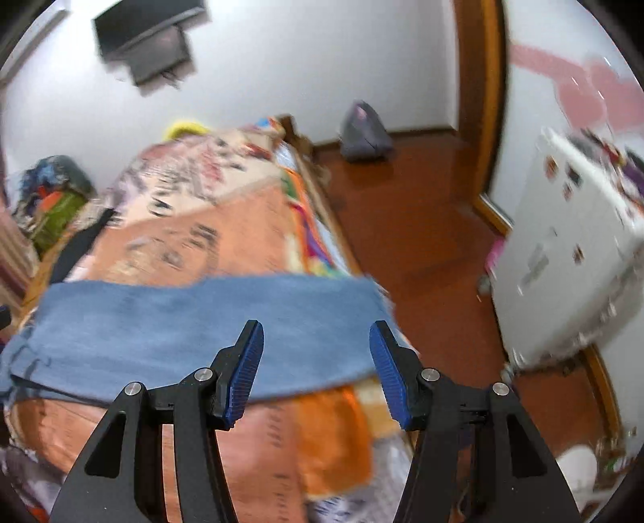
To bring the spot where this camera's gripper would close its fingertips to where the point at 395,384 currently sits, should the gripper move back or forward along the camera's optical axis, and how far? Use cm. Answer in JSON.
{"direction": "back", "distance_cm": 5.2}

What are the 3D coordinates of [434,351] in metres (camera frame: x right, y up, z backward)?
(0.389, -0.274, -0.710)

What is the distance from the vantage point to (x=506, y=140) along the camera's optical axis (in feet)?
2.279

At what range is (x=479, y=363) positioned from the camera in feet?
2.099

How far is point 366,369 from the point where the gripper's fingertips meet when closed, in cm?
11.0

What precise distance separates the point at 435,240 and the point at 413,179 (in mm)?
514

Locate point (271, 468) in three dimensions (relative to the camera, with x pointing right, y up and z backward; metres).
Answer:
(-0.036, -0.168, -0.155)

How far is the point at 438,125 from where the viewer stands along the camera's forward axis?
5.557 ft

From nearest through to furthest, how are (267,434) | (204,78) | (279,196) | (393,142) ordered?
1. (267,434)
2. (279,196)
3. (204,78)
4. (393,142)

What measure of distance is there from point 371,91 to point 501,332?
5.482 feet

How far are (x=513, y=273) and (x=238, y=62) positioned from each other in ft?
5.682

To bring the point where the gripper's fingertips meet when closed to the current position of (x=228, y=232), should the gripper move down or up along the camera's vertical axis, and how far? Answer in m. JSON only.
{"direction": "up", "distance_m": 0.093}

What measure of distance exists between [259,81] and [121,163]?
1130mm

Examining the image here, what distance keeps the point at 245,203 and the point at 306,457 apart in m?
0.404

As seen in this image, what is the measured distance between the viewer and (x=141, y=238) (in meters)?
0.398

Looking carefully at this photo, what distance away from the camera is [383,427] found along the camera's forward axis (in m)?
0.197

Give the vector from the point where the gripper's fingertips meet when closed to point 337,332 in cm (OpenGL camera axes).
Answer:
(2.2, -2.6, -10.6)

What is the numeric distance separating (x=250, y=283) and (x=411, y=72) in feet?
6.424

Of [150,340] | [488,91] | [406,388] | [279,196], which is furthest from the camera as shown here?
[488,91]

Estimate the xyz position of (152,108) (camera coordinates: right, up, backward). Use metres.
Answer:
(-1.050, 1.033, -1.109)

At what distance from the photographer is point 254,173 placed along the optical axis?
48.4 cm

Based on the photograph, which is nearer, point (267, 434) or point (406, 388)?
point (406, 388)

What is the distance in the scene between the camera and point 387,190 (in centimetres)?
128.5

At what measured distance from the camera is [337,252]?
1.554ft

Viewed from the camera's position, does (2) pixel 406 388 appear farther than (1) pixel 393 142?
No

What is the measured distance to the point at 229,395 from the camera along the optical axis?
0.222ft

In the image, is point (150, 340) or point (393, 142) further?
point (393, 142)
